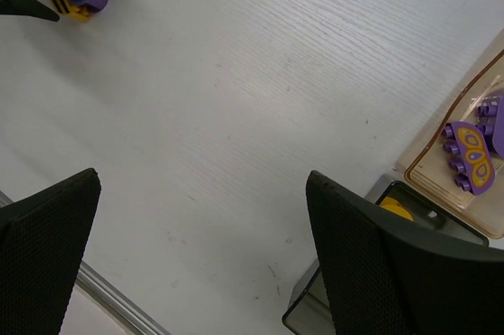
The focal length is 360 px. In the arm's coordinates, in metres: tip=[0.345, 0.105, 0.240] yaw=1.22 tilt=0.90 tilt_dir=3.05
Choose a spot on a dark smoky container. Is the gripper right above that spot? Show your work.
Dark smoky container: at (311, 314)
Where the gripper would land: (276, 148)
Error right in the image ≈ 0.041 m
Error up in the image ≈ -0.145 m
Image right, in the arm's axes = (cos(yaw), sin(yaw)) = (cos(1.22), sin(1.22)) = (0.344, 0.939)
Image up, in the arm's axes = (-sin(yaw), cos(yaw)) = (-0.939, 0.344)
Move = error right · image right + error up · image up = 0.041 · (0.344, 0.939) + (-0.145) · (-0.939, 0.344) = (0.150, -0.011) m
Target = tip + move = (0.345, 0.105) + (0.150, -0.011) = (0.495, 0.094) m
Length of the move = √(0.150² + (-0.011)²) = 0.150 m
Lined up (within 0.02 m)? 0.150 ≥ 0.02, so no
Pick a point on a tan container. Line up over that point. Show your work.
Tan container: at (447, 128)
Where the gripper would land: (276, 148)
Error right in the image ≈ 0.147 m
Error up in the image ≈ 0.023 m
Image right, in the arm's axes = (cos(yaw), sin(yaw)) = (cos(1.22), sin(1.22)) = (0.344, 0.939)
Image up, in the arm's axes = (-sin(yaw), cos(yaw)) = (-0.939, 0.344)
Move = error right · image right + error up · image up = 0.147 · (0.344, 0.939) + 0.023 · (-0.939, 0.344) = (0.029, 0.146) m
Target = tip + move = (0.345, 0.105) + (0.029, 0.146) = (0.374, 0.251) m
Length of the move = √(0.029² + 0.146²) = 0.149 m
Lined up already (within 0.02 m)? 0.149 ≥ 0.02, so no
